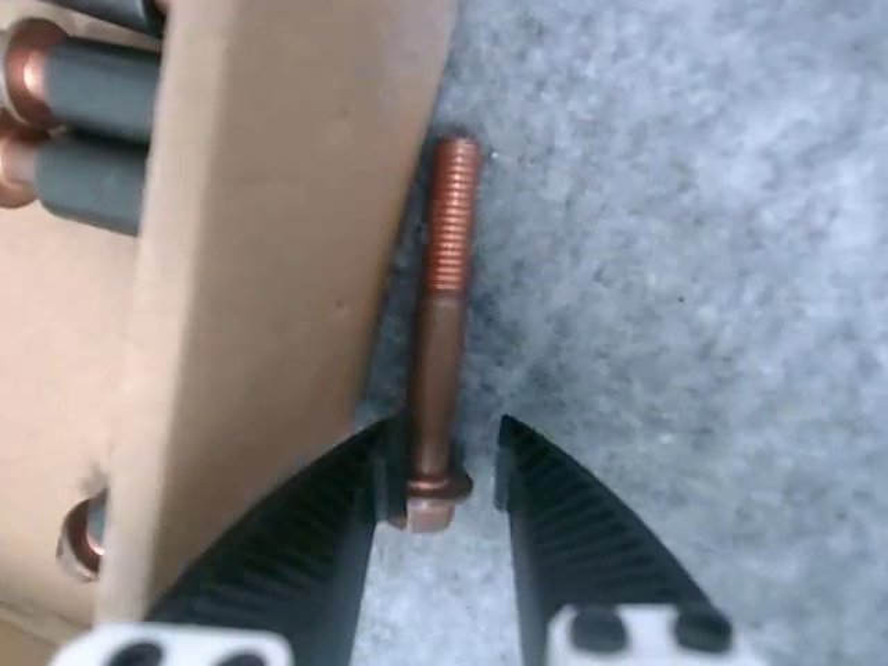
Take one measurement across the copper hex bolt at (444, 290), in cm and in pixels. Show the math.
True span ≈ 7.3 cm
Edges: (437, 530), (449, 137)
Span in the image = sqrt((449 - 437)^2 + (530 - 137)^2) = 393 px
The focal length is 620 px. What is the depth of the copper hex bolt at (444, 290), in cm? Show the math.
Depth = focal length * true span / span in the image = 620 * 7.3 / 393 = 11.5 cm
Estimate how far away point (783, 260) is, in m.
0.110
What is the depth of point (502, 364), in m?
0.127
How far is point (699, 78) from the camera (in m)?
0.108
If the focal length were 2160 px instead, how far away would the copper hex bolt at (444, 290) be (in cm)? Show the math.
Depth = focal length * true span / span in the image = 2160 * 7.3 / 393 = 40.1 cm
